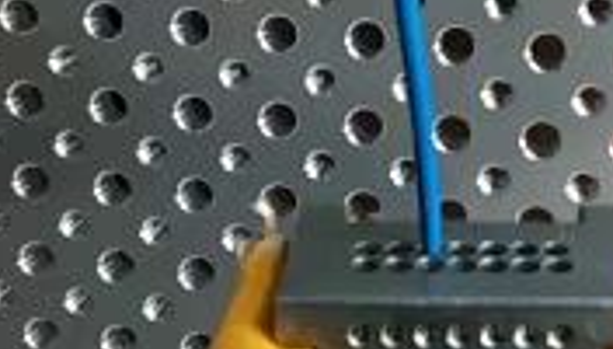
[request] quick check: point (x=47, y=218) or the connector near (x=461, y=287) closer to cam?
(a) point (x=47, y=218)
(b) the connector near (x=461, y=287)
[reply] b
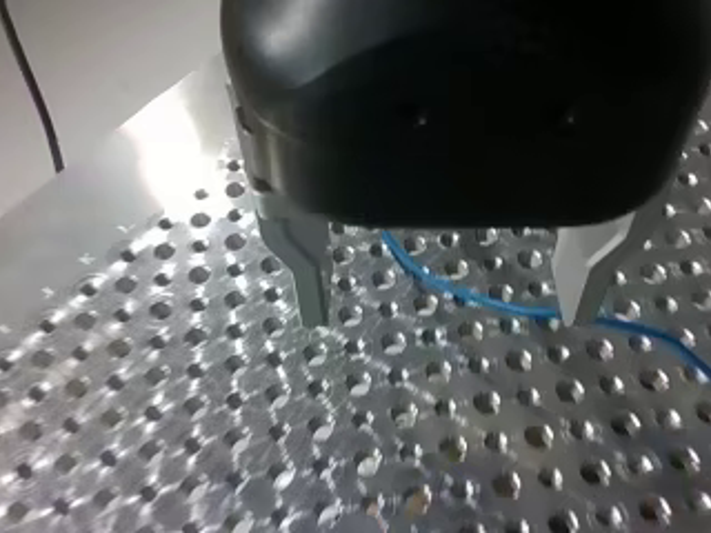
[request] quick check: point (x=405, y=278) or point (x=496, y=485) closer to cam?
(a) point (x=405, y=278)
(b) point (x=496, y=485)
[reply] b
